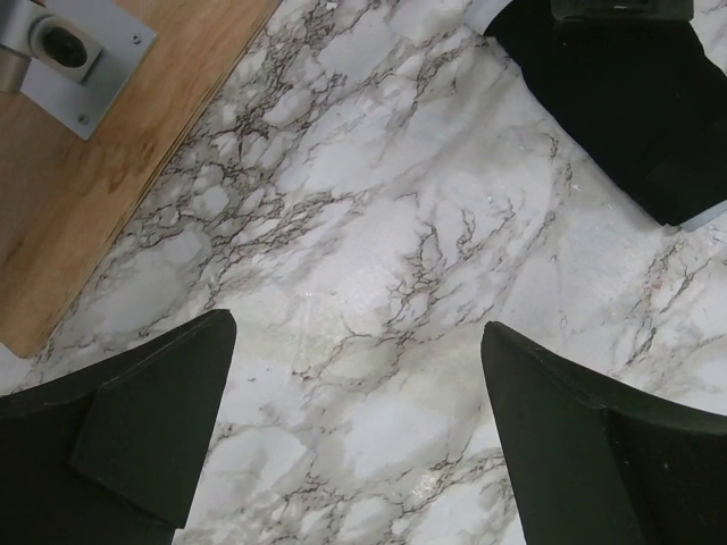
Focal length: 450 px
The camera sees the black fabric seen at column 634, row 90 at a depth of 28.0 centimetres.
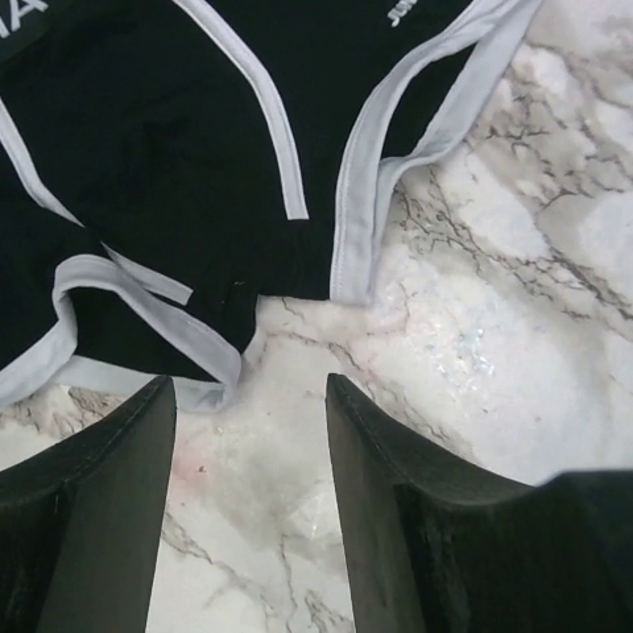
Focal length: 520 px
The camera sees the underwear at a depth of 24.7 centimetres.
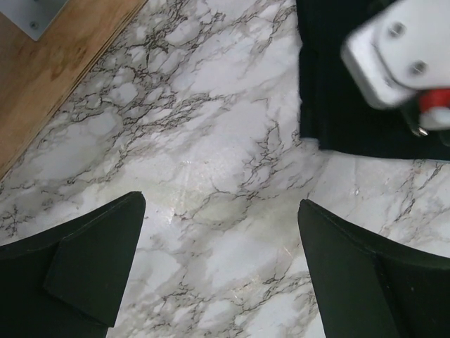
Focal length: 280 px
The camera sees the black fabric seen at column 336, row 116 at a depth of 28.4 centimetres.
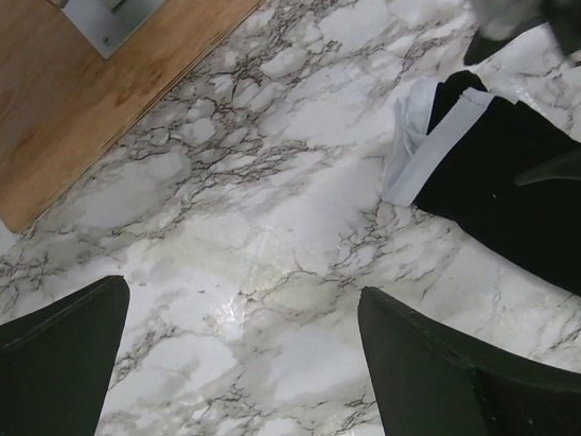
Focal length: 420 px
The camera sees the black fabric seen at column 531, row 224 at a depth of 29.2 centimetres.
